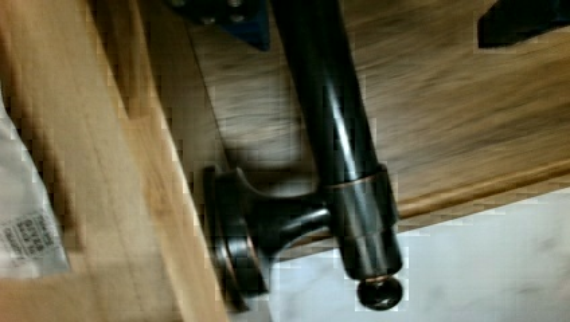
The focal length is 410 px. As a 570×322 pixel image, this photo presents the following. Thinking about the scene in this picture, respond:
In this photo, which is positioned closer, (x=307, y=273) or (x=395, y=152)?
(x=395, y=152)

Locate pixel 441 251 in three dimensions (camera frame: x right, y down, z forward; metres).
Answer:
(0.085, 0.054, 0.236)

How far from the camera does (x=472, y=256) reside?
0.237 m

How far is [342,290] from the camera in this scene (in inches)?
9.35

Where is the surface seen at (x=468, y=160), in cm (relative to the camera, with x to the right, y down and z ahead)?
(9.2, 0.2, 21.5)

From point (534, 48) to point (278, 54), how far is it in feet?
0.419

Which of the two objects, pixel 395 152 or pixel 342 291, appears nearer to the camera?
pixel 395 152

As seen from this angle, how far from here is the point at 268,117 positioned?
208mm

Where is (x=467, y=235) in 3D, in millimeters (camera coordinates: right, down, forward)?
(99, 45, 235)

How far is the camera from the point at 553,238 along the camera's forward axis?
23.7 cm

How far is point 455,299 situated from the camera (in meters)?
0.241

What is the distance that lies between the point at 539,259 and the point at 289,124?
165 millimetres

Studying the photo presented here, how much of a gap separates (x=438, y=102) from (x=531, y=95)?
0.156ft

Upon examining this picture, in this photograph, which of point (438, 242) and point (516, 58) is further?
point (438, 242)

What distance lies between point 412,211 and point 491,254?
6.1 centimetres

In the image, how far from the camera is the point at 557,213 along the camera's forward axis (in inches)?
9.24

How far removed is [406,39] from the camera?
20.5 centimetres

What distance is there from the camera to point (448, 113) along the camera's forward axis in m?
0.211

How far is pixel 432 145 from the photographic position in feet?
0.700

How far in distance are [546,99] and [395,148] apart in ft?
0.263

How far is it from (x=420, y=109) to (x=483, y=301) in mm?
122
